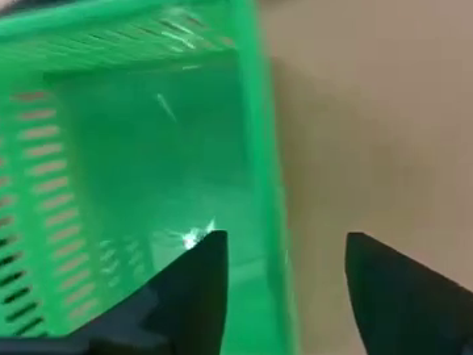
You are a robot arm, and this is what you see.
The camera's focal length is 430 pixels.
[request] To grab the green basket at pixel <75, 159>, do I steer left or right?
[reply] Left
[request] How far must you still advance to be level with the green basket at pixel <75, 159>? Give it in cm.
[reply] 9 cm
